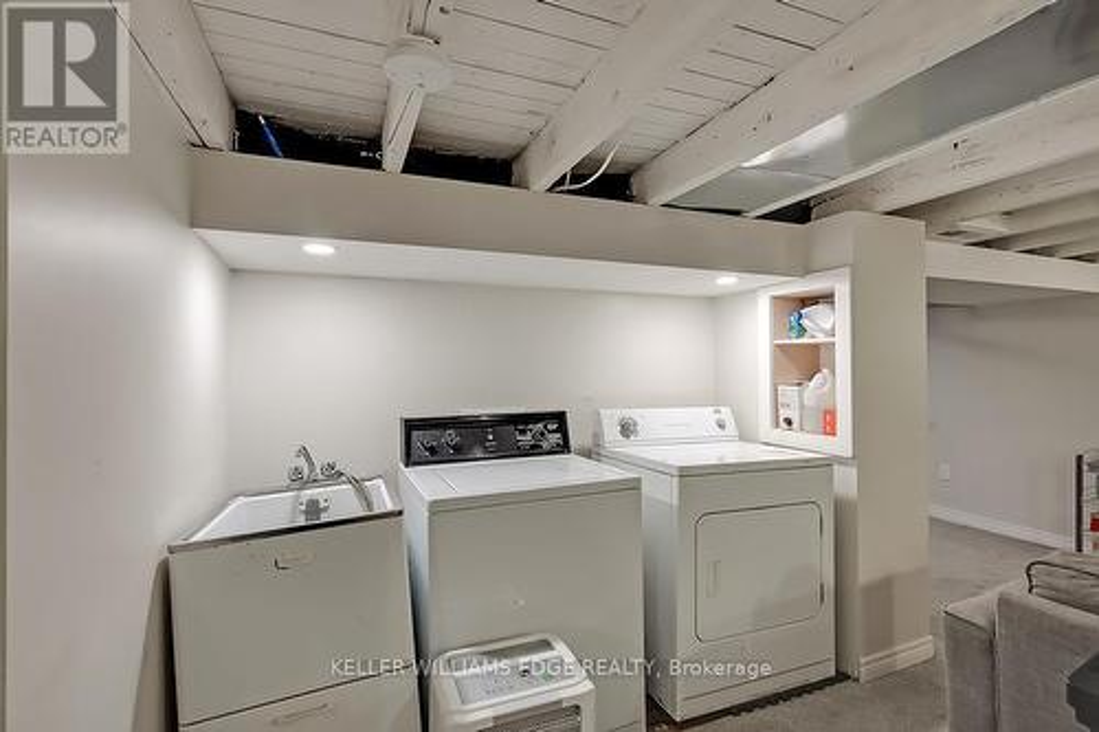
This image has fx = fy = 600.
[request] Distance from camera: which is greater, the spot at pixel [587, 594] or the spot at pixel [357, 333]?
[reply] the spot at pixel [357, 333]
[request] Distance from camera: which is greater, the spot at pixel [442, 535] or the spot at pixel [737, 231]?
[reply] the spot at pixel [737, 231]
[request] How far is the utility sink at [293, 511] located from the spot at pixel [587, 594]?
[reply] 0.81 meters
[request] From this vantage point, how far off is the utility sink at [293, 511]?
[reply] 1.60 meters
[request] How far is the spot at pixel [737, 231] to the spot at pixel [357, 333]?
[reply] 1.24 meters
